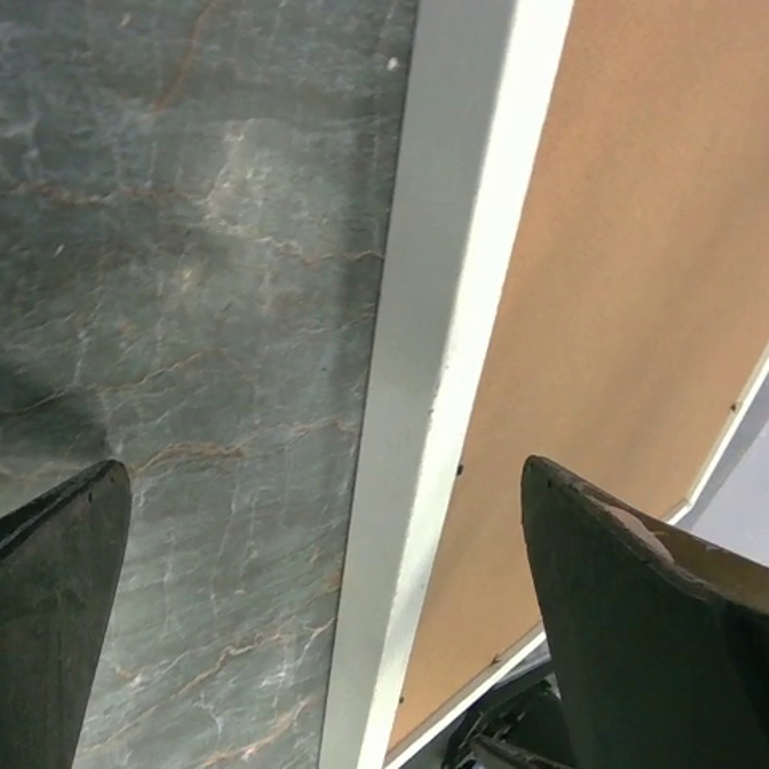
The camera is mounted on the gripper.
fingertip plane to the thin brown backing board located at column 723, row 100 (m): 0.149
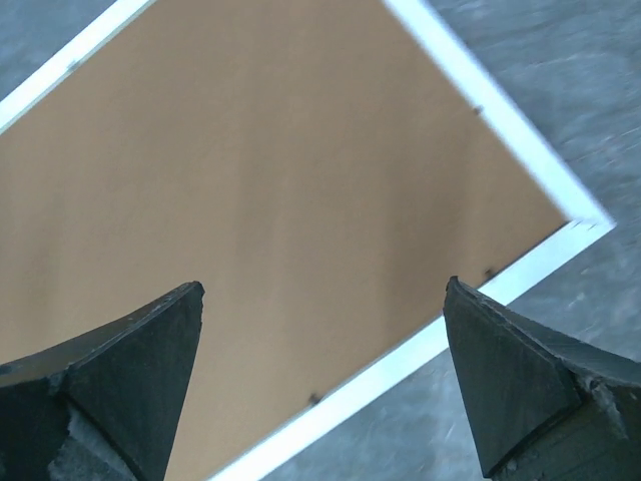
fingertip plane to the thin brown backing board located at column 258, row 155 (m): 0.170
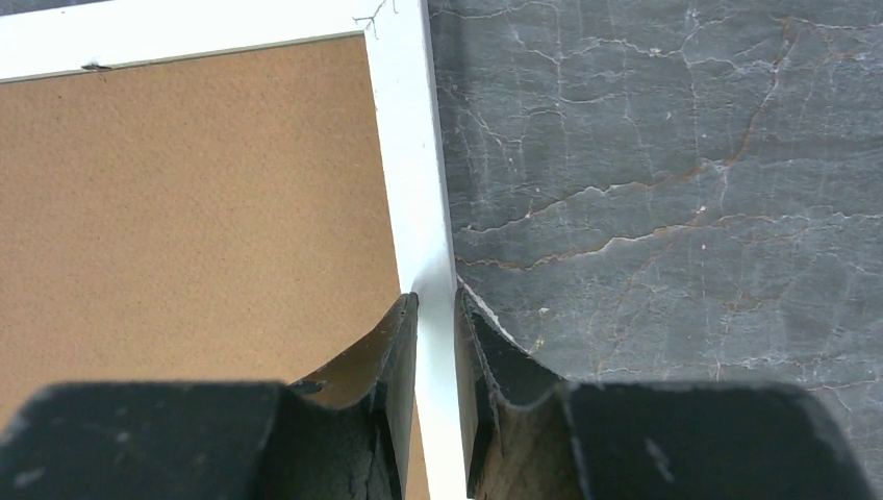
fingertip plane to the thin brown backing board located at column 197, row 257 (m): 0.020
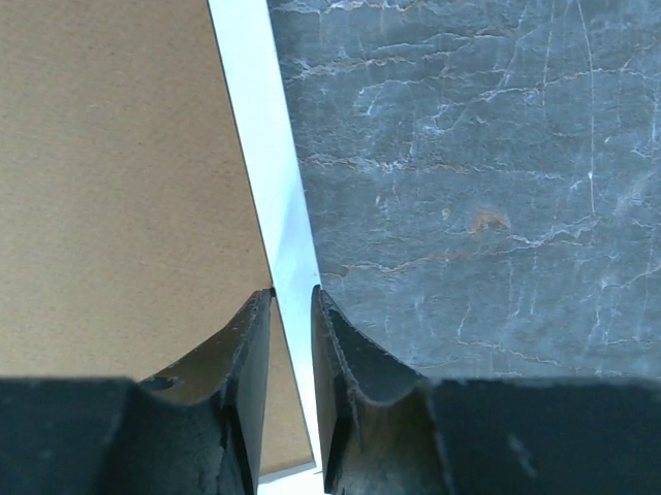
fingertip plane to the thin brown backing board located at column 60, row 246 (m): 0.024
